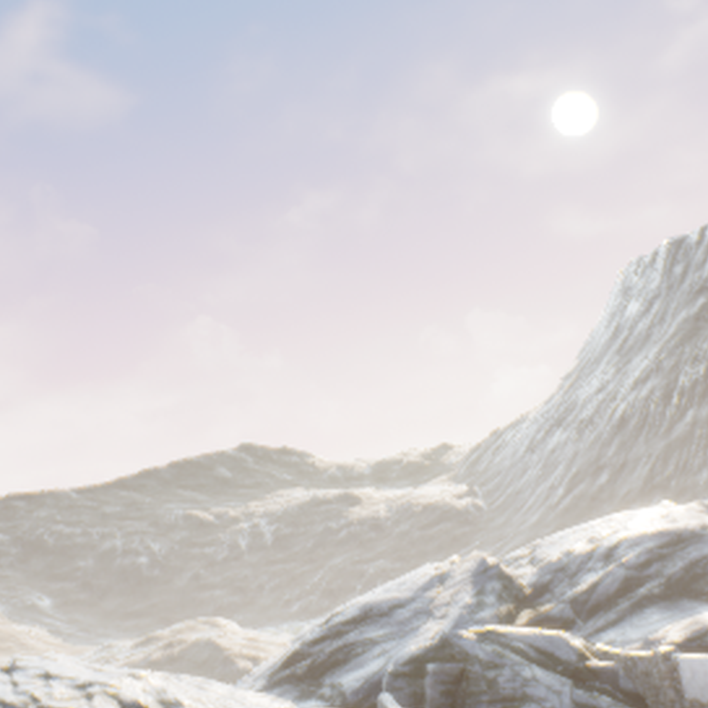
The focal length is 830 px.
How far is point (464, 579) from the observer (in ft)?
127

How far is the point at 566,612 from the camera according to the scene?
37570 mm

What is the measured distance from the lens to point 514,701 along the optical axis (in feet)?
94.9

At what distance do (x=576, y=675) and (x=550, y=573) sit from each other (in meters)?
11.5

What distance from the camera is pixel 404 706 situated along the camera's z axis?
3153 centimetres

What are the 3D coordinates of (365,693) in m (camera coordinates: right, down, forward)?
(0.39, 12.71, 33.05)

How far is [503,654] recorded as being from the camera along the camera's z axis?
3073cm

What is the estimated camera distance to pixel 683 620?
1352 inches

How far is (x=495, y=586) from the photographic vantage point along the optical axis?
3822 cm

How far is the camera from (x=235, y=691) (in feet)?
112

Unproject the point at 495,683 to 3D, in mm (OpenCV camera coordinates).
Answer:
(4761, 10996, 29546)

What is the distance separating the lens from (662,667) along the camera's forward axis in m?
28.5

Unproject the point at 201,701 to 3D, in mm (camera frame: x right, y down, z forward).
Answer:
(-5211, 11613, 29421)
